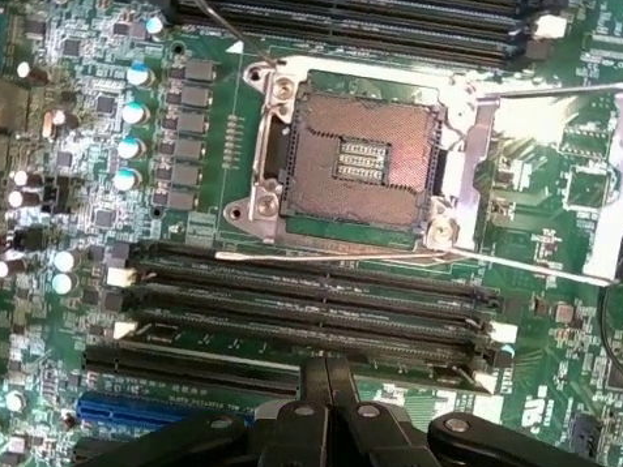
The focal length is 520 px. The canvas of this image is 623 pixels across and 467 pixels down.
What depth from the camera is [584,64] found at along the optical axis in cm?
20.8

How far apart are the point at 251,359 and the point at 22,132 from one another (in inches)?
5.19

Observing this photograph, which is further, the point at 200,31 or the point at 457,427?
the point at 200,31

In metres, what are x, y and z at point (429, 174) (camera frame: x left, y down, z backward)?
(-0.047, -0.024, -0.207)

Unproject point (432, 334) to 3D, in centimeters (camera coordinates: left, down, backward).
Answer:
(-4.9, 4.1, -21.0)

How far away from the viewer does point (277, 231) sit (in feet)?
0.684

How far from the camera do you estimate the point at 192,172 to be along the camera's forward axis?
20.1 centimetres

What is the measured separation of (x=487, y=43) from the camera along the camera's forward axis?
205 millimetres

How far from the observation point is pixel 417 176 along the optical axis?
20.7cm

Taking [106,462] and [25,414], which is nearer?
[106,462]

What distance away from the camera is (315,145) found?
205 millimetres

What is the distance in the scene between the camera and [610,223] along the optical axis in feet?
0.517

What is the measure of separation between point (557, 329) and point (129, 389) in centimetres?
18.0

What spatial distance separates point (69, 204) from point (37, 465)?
0.114 m

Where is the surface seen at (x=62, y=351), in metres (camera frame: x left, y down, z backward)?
(0.106, 0.050, -0.212)

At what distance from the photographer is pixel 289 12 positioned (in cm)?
20.2

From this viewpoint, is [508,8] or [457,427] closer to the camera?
[457,427]

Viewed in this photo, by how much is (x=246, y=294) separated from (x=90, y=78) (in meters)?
0.108

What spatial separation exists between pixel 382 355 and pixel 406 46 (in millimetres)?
124

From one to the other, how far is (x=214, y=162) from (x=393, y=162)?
72 millimetres

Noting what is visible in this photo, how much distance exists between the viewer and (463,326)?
0.210 m
